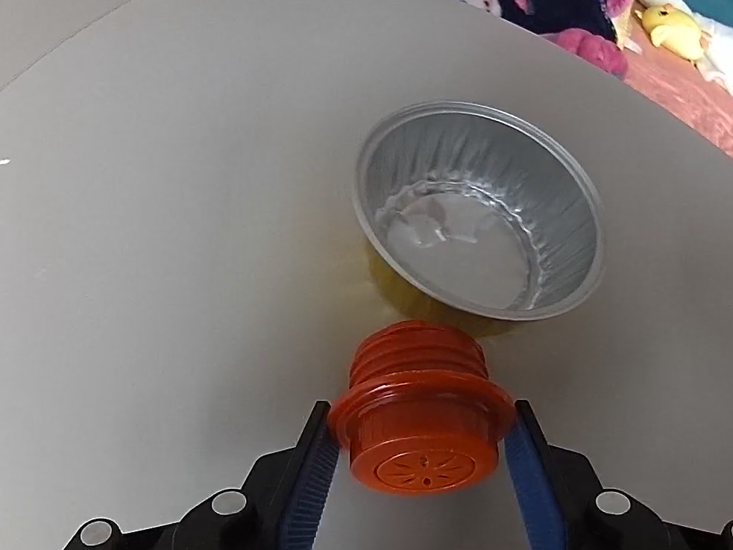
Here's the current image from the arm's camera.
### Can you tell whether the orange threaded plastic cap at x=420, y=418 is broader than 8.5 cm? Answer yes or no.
No.

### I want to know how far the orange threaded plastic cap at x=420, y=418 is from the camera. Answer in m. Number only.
0.096

